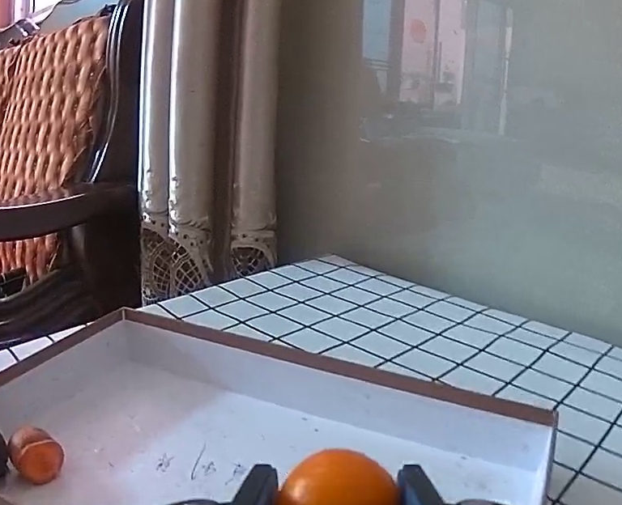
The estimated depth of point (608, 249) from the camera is 22.3 in.
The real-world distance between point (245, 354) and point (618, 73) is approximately 17.7 in.
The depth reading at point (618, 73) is 21.0 in.
